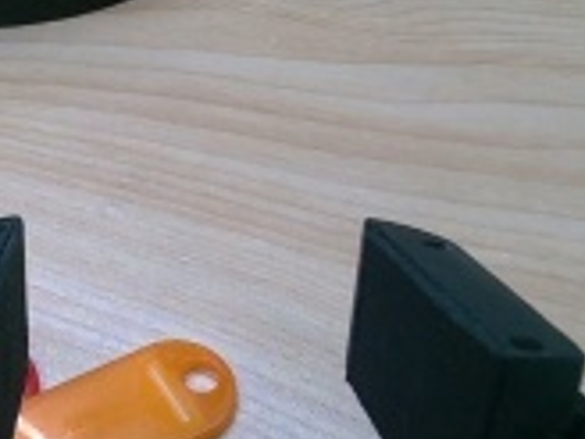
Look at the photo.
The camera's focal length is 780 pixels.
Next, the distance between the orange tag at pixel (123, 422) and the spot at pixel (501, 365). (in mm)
76 millimetres.
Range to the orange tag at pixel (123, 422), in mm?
131 millimetres.
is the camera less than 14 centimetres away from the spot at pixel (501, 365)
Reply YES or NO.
YES.
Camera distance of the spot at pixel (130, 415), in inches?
5.2 inches.
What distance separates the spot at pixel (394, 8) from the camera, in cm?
23.7 centimetres.
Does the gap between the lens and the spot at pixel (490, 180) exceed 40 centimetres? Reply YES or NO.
NO.
